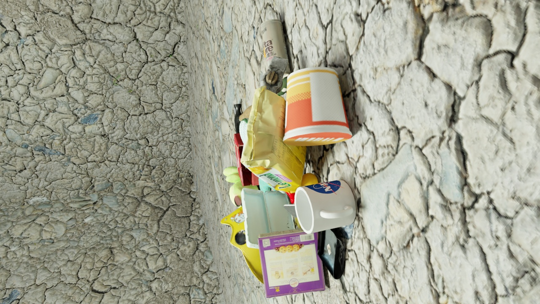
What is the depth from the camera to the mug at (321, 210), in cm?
74.7
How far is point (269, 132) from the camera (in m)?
0.77
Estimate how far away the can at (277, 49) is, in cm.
94.7
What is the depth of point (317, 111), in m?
0.66
